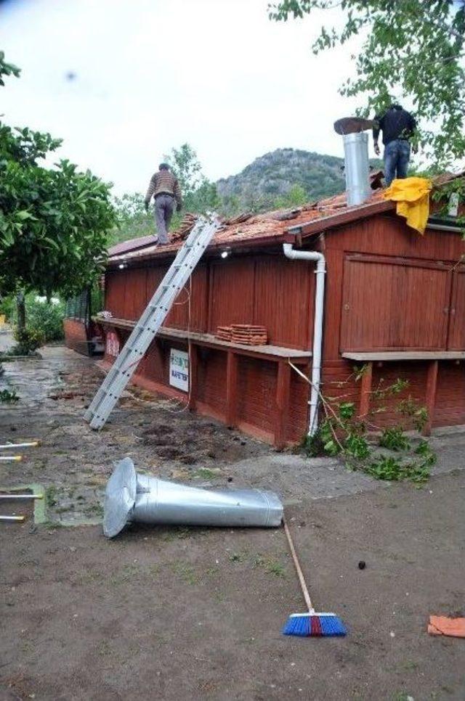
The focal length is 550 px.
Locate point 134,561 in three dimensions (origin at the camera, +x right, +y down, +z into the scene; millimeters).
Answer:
(-829, 1790, 4680)

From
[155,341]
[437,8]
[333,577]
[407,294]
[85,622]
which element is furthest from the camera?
[155,341]

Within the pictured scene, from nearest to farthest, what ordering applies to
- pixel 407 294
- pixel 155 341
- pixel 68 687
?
pixel 68 687 → pixel 407 294 → pixel 155 341

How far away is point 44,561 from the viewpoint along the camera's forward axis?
463 cm

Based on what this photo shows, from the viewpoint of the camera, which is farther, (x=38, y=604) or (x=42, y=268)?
(x=42, y=268)

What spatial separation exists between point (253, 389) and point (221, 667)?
19.3ft

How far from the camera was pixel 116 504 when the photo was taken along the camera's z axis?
5.09 m

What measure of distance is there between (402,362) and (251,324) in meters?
2.49

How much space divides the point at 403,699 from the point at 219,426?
666cm

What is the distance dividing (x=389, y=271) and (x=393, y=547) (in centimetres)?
456

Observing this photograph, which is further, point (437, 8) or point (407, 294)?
point (407, 294)

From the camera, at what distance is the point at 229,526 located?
17.5 ft

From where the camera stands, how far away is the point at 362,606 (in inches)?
161

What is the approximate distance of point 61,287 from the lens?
8328mm

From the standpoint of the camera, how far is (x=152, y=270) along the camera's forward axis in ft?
43.9

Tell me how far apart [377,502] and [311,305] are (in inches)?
115

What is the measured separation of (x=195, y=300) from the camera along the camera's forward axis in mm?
11070

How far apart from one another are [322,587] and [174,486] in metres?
1.69

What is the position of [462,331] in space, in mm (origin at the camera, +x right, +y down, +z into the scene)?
(3895, -326, 9344)

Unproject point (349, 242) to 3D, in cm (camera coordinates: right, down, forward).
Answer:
(168, -156, 792)

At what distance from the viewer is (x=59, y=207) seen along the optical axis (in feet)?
22.1

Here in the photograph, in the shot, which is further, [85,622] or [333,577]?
[333,577]

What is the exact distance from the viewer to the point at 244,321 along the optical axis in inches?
369
